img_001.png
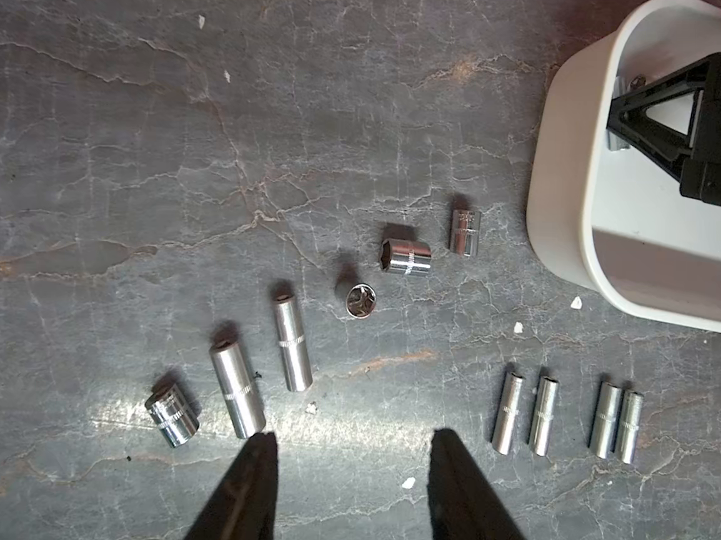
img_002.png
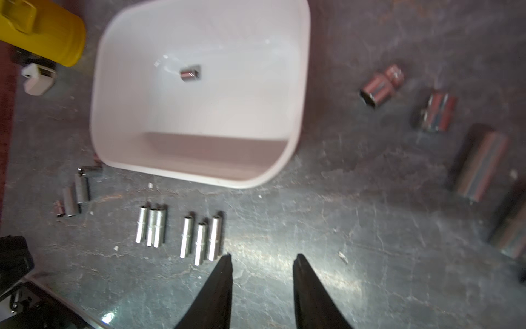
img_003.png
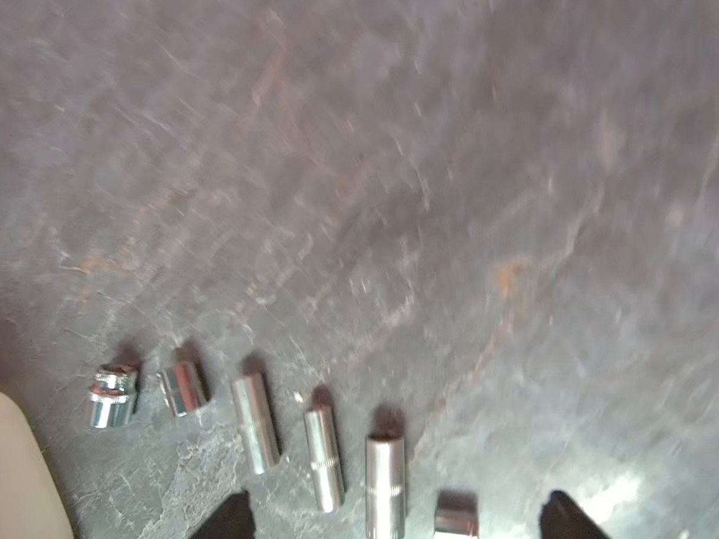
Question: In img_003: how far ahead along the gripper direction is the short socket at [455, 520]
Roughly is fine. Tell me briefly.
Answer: Approx. 7 centimeters.

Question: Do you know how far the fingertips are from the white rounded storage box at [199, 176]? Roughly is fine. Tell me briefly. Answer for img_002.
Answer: 9 centimeters.

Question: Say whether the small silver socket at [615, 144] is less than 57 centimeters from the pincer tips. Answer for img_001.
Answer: yes

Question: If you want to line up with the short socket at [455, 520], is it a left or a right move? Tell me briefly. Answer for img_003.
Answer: Right!

